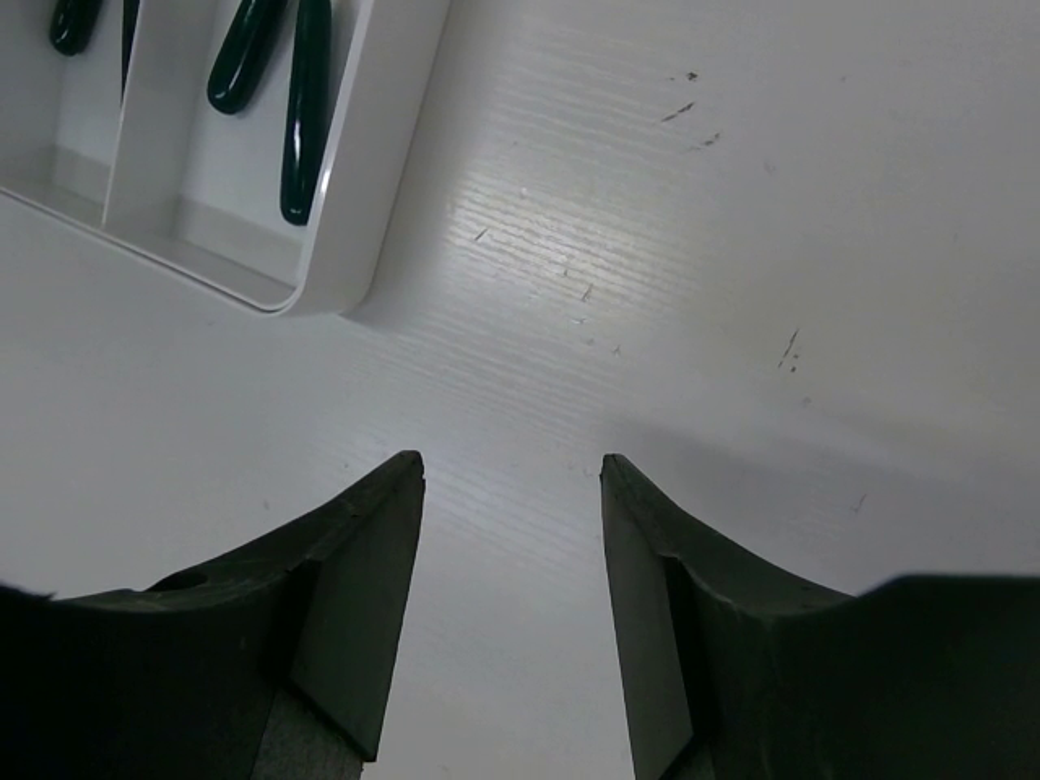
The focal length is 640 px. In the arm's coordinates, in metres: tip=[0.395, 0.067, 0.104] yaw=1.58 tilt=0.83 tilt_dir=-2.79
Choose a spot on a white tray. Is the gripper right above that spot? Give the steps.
White tray: pixel (171, 177)
Going straight down, the gripper lands at: (602, 415)
Gap right in the picture ≈ -0.189 m
Gap up in the picture ≈ 0.095 m
Picture right, in the arm's axes = (cos(yaw), sin(yaw)) = (cos(1.58), sin(1.58)) = (-0.009, 1.000)
Picture up, in the arm's axes = (-sin(yaw), cos(yaw)) = (-1.000, -0.009)
Move = gap right × picture right + gap up × picture up = -0.189 × (-0.009, 1.000) + 0.095 × (-1.000, -0.009) = (-0.093, -0.190) m
New position = tip + move = (0.395, 0.067) + (-0.093, -0.190) = (0.302, -0.123) m
Distance to move = √((-0.093)² + (-0.190)²) = 0.212 m
Lined up (within 0.02 m)? 0.212 ≥ 0.02, so no
